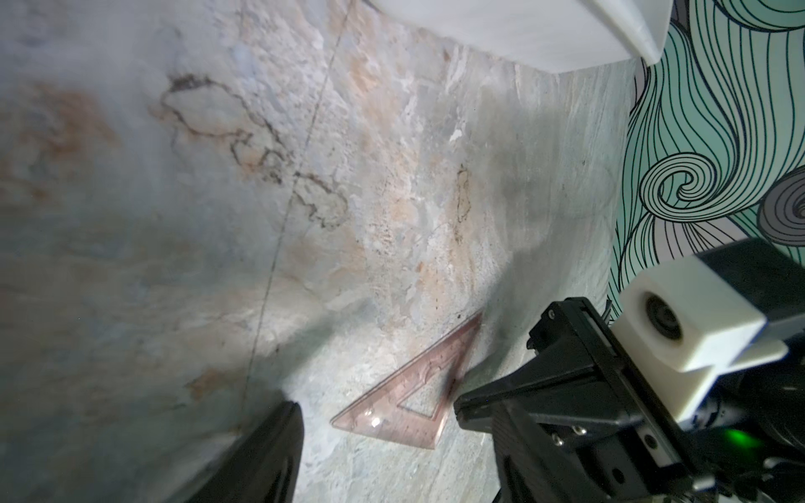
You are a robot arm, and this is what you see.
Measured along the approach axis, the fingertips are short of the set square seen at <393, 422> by 1.0 in.
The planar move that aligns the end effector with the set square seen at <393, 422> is 0.1 in left and 1.6 in down.
